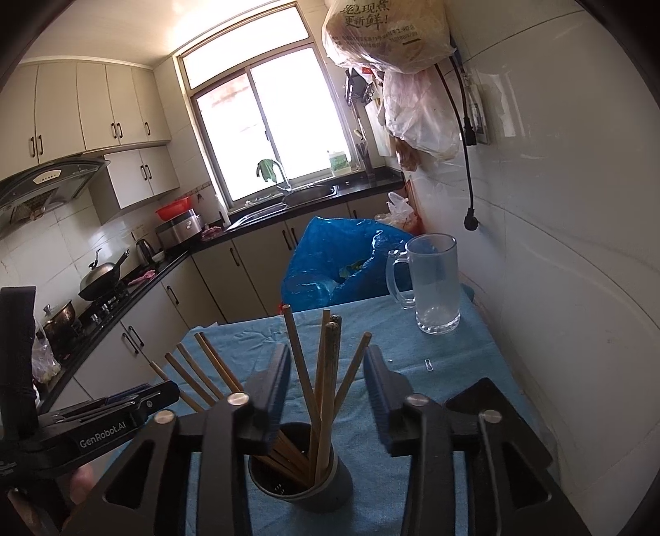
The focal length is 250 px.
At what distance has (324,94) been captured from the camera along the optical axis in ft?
4.99

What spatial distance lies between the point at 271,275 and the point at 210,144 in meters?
1.31

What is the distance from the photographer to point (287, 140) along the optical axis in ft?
5.71

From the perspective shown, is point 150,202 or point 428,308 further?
point 150,202

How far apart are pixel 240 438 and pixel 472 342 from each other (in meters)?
0.38

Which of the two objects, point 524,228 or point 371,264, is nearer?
point 524,228

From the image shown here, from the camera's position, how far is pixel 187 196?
1.88 metres

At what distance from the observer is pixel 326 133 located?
5.539 ft

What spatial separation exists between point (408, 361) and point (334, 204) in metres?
1.14

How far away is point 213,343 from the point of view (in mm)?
559

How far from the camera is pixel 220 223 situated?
1.92 m

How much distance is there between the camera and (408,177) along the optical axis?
1137 millimetres

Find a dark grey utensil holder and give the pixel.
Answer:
[303, 489]

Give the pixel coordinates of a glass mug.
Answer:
[432, 284]

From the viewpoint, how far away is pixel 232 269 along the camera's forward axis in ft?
5.24

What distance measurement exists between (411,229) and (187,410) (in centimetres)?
112.9

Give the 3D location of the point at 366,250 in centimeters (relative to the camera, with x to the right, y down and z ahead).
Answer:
(12.9, -11.0, 78.8)

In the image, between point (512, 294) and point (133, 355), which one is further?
point (133, 355)

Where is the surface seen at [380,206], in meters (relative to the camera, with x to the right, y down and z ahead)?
(0.302, -0.436, 1.327)
